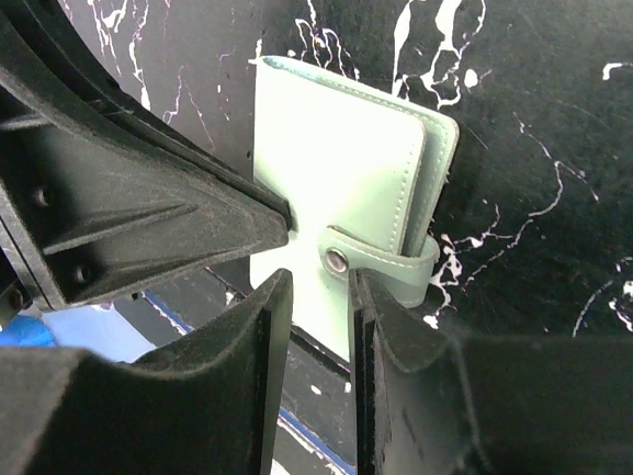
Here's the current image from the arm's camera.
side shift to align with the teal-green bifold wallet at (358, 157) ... 1.3 centimetres to the right
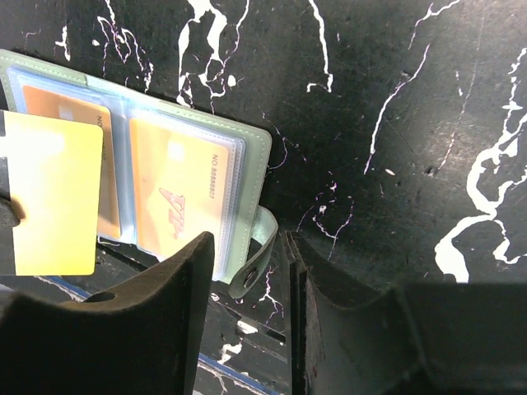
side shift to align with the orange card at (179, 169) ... 3.4 centimetres to the left
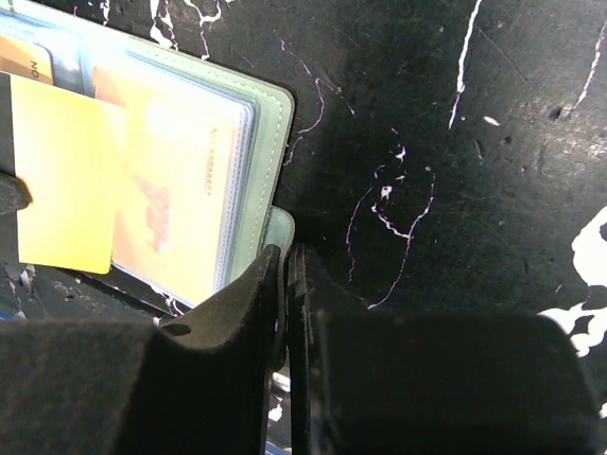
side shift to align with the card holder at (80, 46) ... 6.4 centimetres to the left
